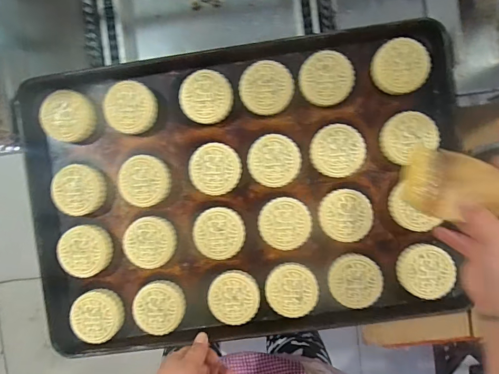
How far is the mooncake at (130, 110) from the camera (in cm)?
51.7
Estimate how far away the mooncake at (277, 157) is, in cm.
51.9
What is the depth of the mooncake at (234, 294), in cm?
51.9
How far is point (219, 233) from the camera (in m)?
0.506
